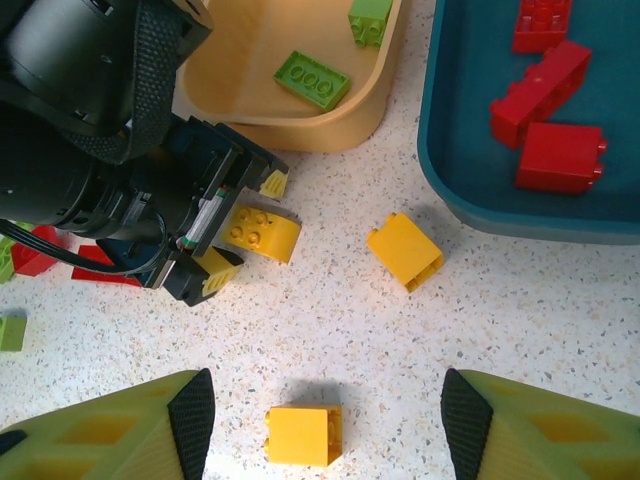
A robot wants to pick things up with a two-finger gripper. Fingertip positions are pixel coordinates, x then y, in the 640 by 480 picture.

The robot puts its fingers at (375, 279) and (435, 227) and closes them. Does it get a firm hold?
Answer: No

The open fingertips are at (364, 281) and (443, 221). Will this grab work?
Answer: No

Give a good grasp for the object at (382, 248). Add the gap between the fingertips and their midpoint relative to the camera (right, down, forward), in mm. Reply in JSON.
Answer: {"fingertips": [[370, 215], [432, 305]], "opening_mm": 76, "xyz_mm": [53, 9, 268]}

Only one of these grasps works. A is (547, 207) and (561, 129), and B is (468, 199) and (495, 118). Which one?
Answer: A

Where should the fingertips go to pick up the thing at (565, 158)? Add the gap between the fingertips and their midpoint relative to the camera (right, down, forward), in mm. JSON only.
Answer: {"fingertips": [[532, 211], [577, 124]], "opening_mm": 66, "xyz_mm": [150, -50, 250]}

